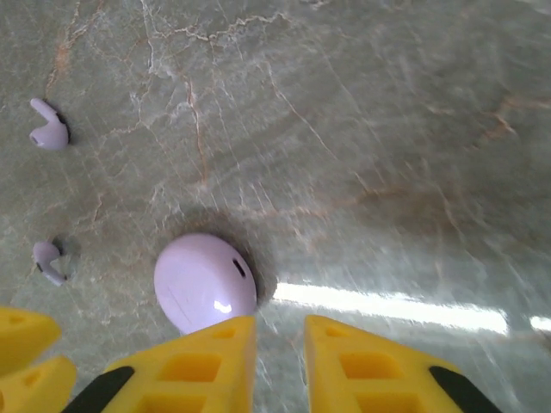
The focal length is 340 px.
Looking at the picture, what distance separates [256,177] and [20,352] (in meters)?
0.135

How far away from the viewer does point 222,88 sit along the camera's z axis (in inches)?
5.10

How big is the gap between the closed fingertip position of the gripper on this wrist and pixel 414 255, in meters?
0.052

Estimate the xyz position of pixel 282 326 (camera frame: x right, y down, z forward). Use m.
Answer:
(0.002, 0.054, 0.149)

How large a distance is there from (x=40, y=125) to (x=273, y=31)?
0.519ft

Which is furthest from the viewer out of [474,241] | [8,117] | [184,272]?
[8,117]

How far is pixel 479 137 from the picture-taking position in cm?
9.5

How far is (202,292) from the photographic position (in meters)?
0.136

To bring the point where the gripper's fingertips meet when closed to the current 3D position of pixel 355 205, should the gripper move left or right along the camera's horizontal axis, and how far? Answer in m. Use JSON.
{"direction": "right", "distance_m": 0.027}

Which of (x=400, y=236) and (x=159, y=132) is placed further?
(x=159, y=132)

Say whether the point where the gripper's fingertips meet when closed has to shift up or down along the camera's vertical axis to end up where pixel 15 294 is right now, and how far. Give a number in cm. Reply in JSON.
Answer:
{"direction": "down", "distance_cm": 4.0}

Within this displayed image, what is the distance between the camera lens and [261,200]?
0.135 meters

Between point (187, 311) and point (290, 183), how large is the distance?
0.236 feet

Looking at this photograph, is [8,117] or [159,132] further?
[8,117]

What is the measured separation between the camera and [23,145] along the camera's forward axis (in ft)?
0.678

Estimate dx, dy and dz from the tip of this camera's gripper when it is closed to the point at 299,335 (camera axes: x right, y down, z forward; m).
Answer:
(0.008, 0.022, 0.052)

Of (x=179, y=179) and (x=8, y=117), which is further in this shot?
(x=8, y=117)

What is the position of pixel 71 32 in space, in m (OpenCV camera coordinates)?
(-0.100, -0.082, 0.160)

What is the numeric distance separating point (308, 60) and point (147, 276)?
14.1 cm

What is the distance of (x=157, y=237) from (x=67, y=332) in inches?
5.73

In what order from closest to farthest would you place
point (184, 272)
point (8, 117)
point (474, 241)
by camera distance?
point (474, 241)
point (184, 272)
point (8, 117)

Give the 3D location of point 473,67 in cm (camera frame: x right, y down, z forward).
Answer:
(5.3, -3.7, 9.1)

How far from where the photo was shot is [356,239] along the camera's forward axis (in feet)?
0.397

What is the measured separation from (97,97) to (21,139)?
3.25 inches

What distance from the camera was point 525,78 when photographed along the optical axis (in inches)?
3.41

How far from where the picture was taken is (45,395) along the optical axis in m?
0.129

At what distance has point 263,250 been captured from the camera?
142 millimetres
